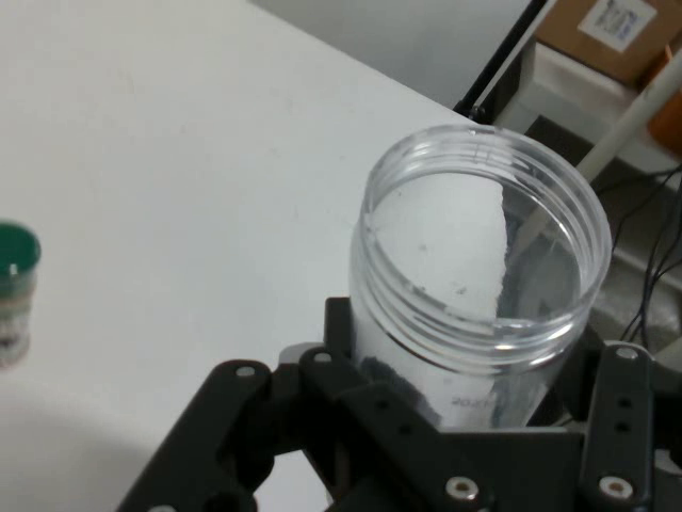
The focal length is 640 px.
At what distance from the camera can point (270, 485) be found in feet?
1.422

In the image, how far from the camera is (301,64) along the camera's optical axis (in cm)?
73.1

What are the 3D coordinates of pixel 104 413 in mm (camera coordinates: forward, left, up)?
(422, 154, -103)

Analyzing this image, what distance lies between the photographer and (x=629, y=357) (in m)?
0.146

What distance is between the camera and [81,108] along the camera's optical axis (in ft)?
1.869

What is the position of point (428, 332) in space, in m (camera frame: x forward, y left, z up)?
(0.151, -0.020, -0.018)

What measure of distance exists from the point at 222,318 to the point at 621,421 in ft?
1.325

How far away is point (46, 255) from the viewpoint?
0.474 metres

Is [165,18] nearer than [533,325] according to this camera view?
No

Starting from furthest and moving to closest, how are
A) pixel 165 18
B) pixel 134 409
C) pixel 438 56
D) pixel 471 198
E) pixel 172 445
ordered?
pixel 438 56 > pixel 165 18 > pixel 134 409 > pixel 471 198 > pixel 172 445

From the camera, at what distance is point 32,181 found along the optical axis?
19.95 inches

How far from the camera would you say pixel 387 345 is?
0.526ft

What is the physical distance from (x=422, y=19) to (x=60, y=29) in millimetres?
643

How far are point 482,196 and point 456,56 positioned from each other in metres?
1.004

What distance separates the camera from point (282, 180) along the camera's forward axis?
2.001ft

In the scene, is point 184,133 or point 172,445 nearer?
point 172,445

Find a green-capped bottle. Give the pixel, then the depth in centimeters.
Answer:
(14,288), 35.8 centimeters

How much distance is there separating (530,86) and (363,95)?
49.2 cm
